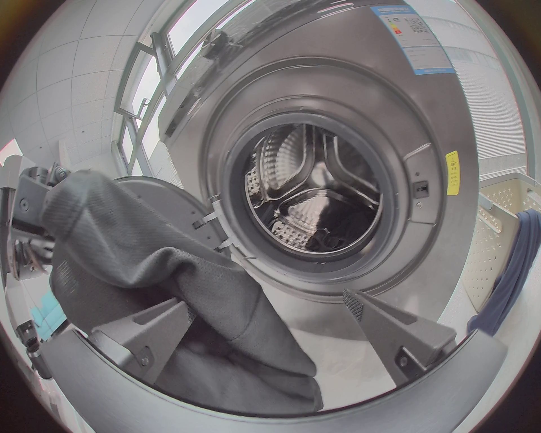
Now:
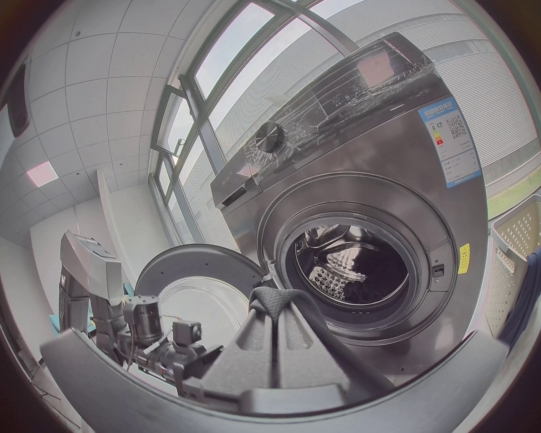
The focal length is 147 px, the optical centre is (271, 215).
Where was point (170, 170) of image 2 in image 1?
[133, 135]
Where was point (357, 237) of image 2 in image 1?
[321, 185]
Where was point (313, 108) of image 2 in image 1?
[260, 10]
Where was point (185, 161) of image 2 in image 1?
[149, 123]
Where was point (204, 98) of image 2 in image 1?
[174, 55]
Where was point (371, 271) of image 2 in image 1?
[336, 224]
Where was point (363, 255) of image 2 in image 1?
[327, 207]
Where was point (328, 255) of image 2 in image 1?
[289, 208]
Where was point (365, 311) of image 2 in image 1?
[328, 260]
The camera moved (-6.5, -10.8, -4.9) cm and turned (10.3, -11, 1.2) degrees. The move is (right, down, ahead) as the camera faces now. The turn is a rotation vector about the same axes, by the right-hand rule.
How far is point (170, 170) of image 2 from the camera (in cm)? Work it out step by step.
Match in image 1: (133, 135)
Lens distortion: too large to triangulate
Depth: about 251.2 cm
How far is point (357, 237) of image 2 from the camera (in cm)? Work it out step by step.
Match in image 1: (321, 185)
Lens distortion: too large to triangulate
Depth: about 49.2 cm
